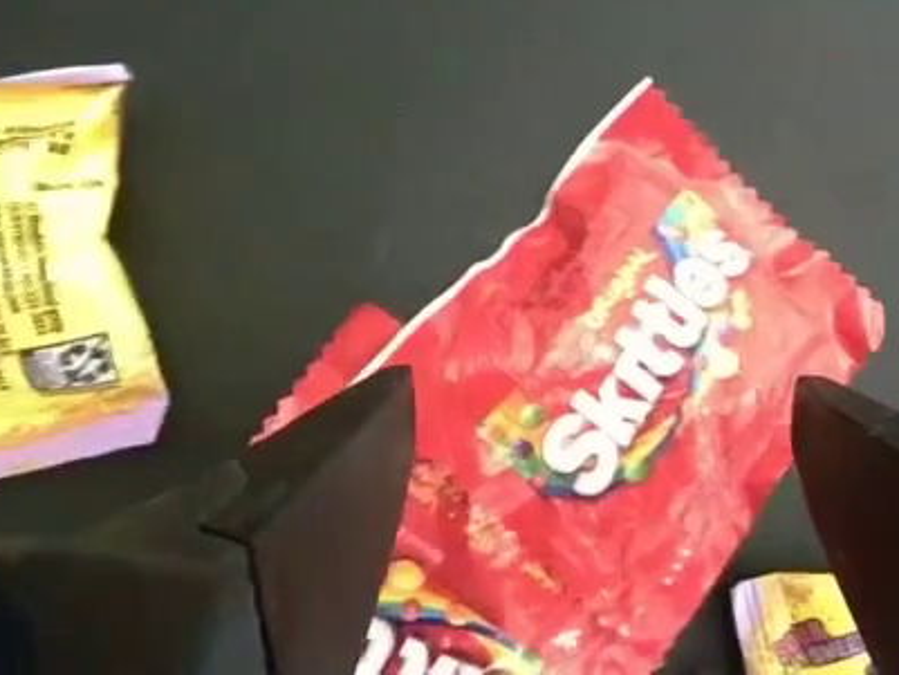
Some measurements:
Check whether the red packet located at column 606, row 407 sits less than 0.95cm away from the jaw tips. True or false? False
